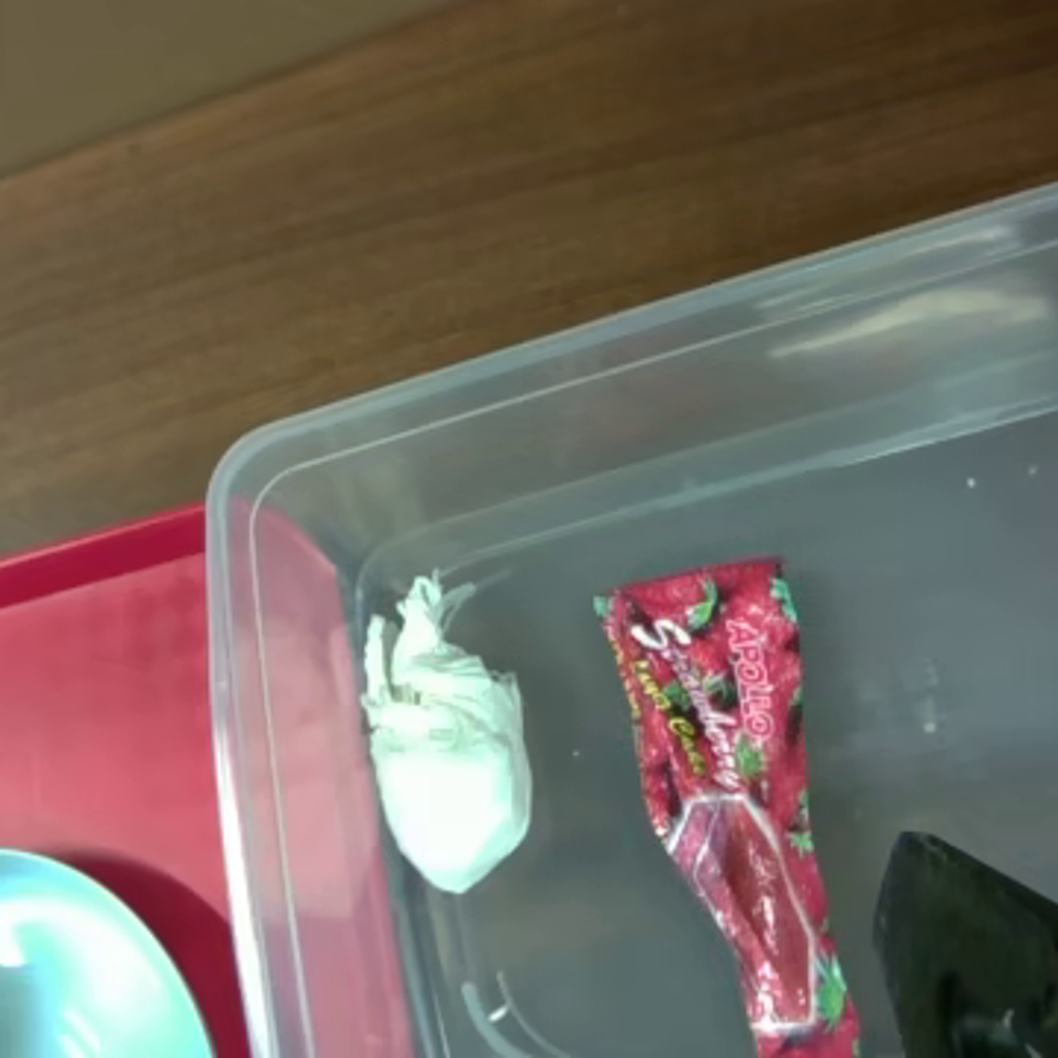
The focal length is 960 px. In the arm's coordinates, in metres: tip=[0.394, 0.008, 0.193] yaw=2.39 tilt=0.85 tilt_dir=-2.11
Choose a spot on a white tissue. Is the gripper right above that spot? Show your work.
White tissue: at (439, 703)
Where the gripper would land: (581, 908)
Gap right in the image ≈ -0.036 m
Gap up in the image ≈ 0.054 m
Image right, in the arm's axes = (cos(yaw), sin(yaw)) = (cos(2.39), sin(2.39)) = (-0.731, 0.683)
Image up, in the arm's axes = (-sin(yaw), cos(yaw)) = (-0.683, -0.731)
Move = gap right × image right + gap up × image up = -0.036 × (-0.731, 0.683) + 0.054 × (-0.683, -0.731) = (-0.011, -0.064) m
Goal = tip + move = (0.394, 0.008) + (-0.011, -0.064) = (0.383, -0.056) m
Length of the move = √((-0.011)² + (-0.064)²) = 0.065 m
Lined up (within 0.02 m)? 0.065 ≥ 0.02, so no
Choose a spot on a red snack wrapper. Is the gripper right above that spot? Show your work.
Red snack wrapper: at (700, 627)
Where the gripper would land: (581, 908)
Gap right in the image ≈ 0.040 m
Gap up in the image ≈ 0.077 m
Image right, in the arm's axes = (cos(yaw), sin(yaw)) = (cos(2.39), sin(2.39)) = (-0.731, 0.683)
Image up, in the arm's axes = (-sin(yaw), cos(yaw)) = (-0.683, -0.731)
Move = gap right × image right + gap up × image up = 0.040 × (-0.731, 0.683) + 0.077 × (-0.683, -0.731) = (-0.082, -0.029) m
Goal = tip + move = (0.394, 0.008) + (-0.082, -0.029) = (0.312, -0.021) m
Length of the move = √((-0.082)² + (-0.029)²) = 0.087 m
Lined up (within 0.02 m)? 0.087 ≥ 0.02, so no
